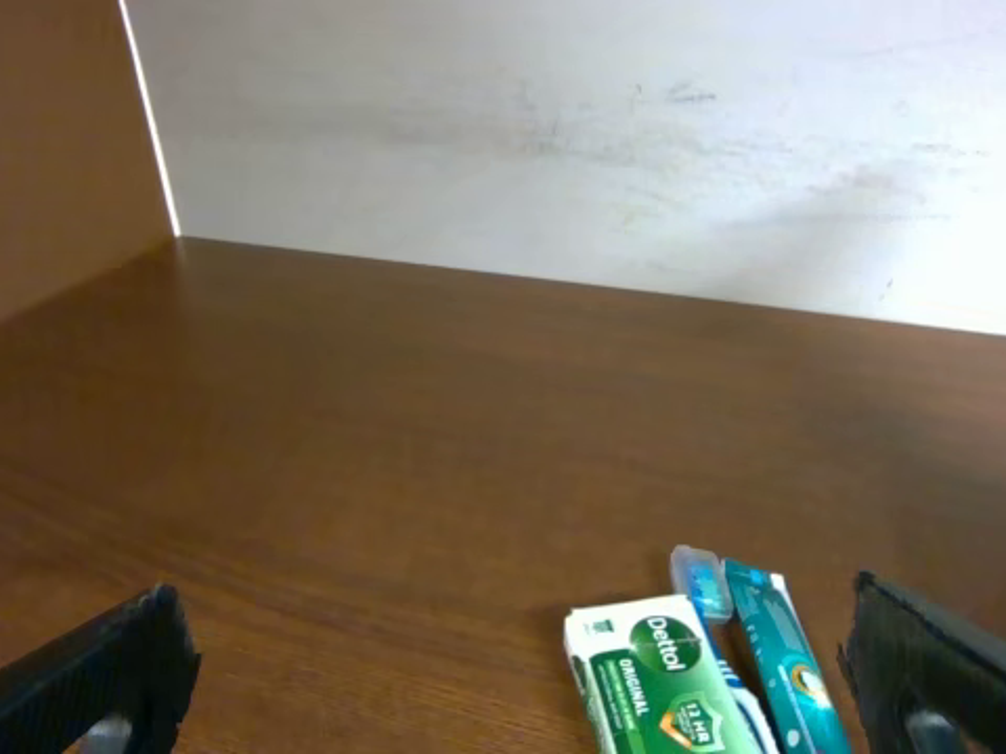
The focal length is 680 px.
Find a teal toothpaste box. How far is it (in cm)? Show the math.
Location: (755, 589)
Edges: (757, 667), (808, 648)
Size in pixels = √((808 - 757)² + (667 - 648)²) = 54 px
Real size ≈ 2.3 cm
Distance = focal length × real size / size in pixels = 680 × 2.3 / 54 = 29.0 cm
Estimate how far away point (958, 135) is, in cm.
50.9
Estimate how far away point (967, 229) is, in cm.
53.8
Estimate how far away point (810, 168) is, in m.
0.550
